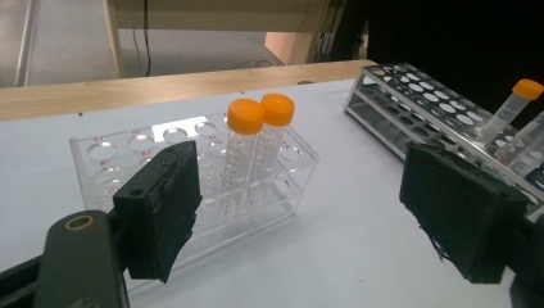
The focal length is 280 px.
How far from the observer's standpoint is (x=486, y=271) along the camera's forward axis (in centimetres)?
6.9

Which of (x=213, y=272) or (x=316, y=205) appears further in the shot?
(x=316, y=205)

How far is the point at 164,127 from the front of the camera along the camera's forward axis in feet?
0.685

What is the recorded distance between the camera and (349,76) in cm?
56.6

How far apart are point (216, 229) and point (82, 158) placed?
0.100 meters

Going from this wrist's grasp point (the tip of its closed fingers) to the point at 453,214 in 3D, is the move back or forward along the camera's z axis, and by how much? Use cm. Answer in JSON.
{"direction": "back", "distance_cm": 3.6}

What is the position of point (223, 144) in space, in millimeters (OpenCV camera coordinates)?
(-36, -7, 207)

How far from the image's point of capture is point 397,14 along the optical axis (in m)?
1.236

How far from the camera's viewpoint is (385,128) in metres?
0.365

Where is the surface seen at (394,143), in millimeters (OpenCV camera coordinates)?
(156, -14, 353)

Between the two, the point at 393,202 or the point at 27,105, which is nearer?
the point at 393,202

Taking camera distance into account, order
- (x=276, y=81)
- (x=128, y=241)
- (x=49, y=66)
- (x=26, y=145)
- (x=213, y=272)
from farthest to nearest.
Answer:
(x=49, y=66)
(x=276, y=81)
(x=26, y=145)
(x=213, y=272)
(x=128, y=241)

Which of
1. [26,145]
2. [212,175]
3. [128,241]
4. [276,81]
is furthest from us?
[276,81]

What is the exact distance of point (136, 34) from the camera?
5.207ft

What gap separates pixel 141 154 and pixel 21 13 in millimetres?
2598

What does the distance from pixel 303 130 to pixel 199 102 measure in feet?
0.460

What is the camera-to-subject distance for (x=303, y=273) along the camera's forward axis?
22.0 cm

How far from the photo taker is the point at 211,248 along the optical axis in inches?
8.66

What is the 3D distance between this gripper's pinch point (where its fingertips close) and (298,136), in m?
0.117

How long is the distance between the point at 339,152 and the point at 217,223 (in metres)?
0.194

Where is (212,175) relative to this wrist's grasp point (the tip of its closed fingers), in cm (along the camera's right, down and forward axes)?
(-4.9, 1.2, 7.1)

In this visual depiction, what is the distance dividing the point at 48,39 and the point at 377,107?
2184 mm

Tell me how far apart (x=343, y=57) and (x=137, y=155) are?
149.5cm

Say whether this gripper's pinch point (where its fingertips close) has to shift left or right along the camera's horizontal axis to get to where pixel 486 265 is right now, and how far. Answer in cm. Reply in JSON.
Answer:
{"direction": "right", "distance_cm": 4.3}

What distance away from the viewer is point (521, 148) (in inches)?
11.35

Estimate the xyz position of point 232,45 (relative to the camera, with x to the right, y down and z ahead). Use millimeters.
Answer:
(-308, -862, 2206)
